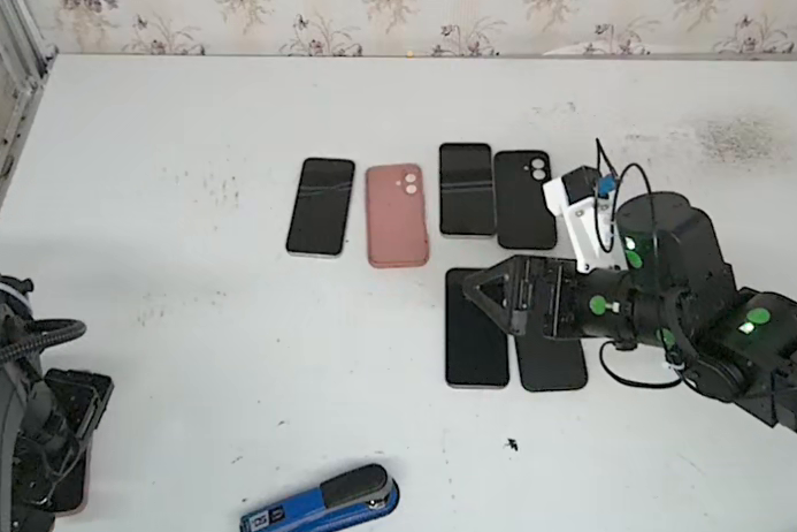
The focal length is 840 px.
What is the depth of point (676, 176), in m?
1.117
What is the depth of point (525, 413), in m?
0.904
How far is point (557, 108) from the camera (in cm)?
118.4
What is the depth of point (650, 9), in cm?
124.2
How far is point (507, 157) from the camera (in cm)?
115.8
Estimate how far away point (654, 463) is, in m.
0.867
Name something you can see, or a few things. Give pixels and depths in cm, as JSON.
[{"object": "blue black stapler", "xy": [367, 489], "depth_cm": 79.2}]
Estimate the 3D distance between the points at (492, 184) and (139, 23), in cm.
57.3
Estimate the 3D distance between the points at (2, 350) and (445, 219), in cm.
59.6
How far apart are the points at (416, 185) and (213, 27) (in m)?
0.401
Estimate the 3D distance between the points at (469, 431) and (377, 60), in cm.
57.8
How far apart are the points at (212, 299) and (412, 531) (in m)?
0.345
